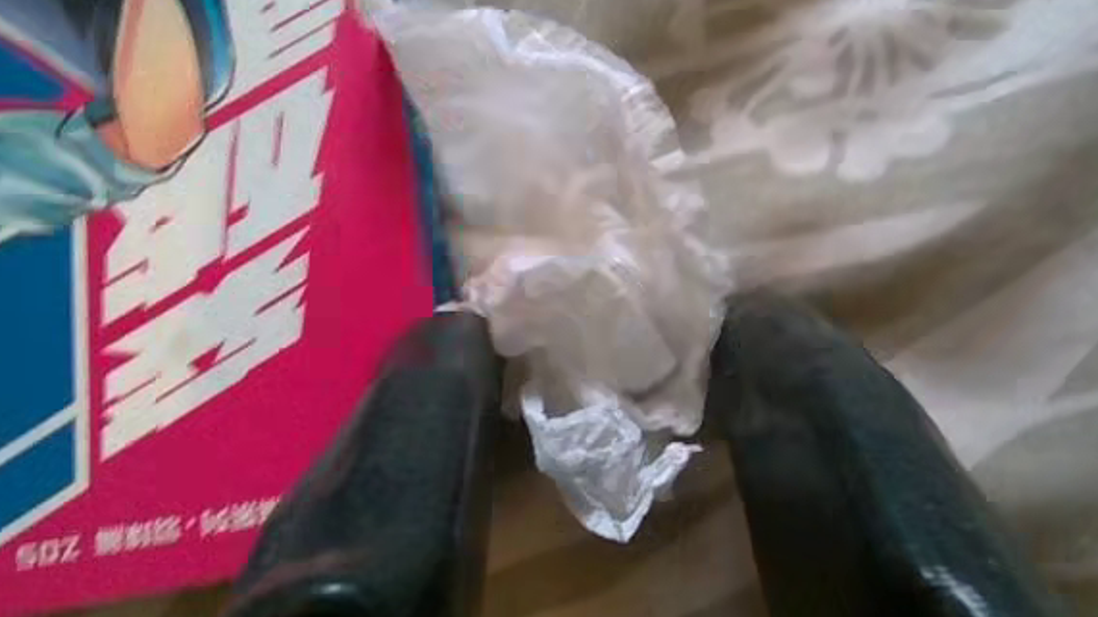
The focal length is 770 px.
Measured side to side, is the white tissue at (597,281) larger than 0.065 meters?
no
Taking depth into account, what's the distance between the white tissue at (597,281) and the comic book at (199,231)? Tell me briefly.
It comes to 0.057 meters.
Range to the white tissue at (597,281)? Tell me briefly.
It's about 0.103 meters away.
